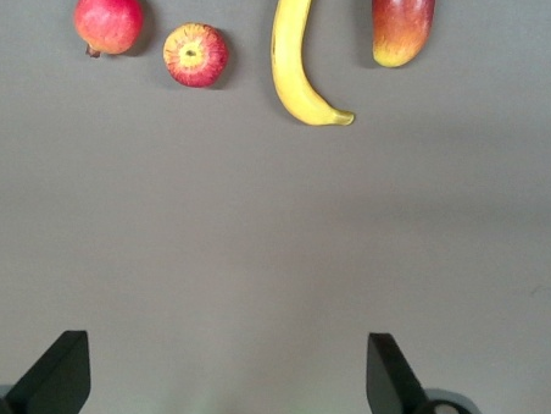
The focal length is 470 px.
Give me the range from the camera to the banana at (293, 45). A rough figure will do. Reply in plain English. Looks like 53 centimeters.
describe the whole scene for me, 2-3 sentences Several pieces of fruit sit along the top of the view on a plain grey surface: a pomegranate-like red fruit, a red and yellow apple, a banana and a mango-like fruit. The middle of the surface is empty. Two black gripper fingers show at the bottom corners.
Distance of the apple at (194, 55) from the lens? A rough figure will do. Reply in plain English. 51 centimeters.
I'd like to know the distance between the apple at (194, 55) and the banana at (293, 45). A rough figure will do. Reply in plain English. ~11 centimeters
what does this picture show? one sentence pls A wrist camera view of a grey surface with a few fruits at the top edge and two dark gripper fingers at the bottom.
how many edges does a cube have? 12 edges
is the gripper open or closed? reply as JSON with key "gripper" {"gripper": "open"}
